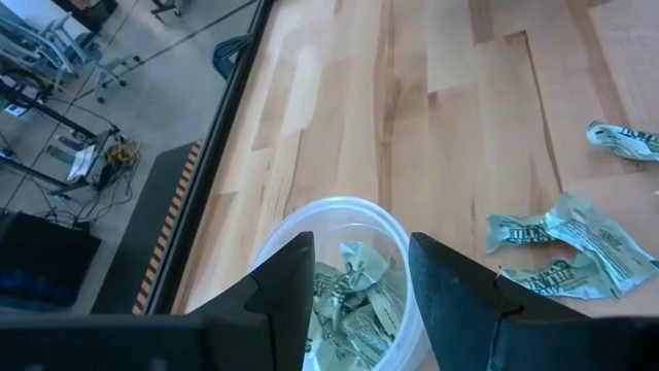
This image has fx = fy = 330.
Q: Please determine how far apart the sachet-filled bin at (270, 239) and pixel (172, 284) are.
A: Approx. 21.5cm.
Q: depth of the sachet-filled bin at (270, 239)
A: Approx. 20.5cm.
Q: Pixel (261, 203) is how far from pixel (129, 295)?
A: Approx. 185.3cm.
Q: Estimate the distance from the camera to pixel (261, 203).
A: Approx. 35.6cm.
Q: Pixel (172, 284) vs pixel (111, 256), which is nearer the lens?
A: Pixel (172, 284).
